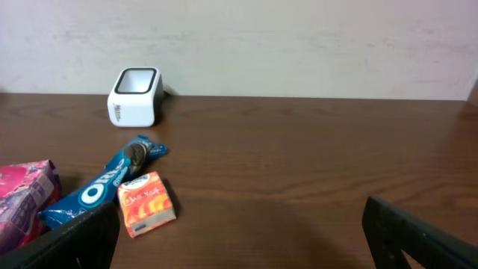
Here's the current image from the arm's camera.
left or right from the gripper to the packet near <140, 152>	left
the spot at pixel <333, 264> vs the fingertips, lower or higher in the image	lower
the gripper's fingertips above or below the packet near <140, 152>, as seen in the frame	below
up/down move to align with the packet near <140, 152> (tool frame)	down: 0.10 m
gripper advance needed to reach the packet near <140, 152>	0.24 m
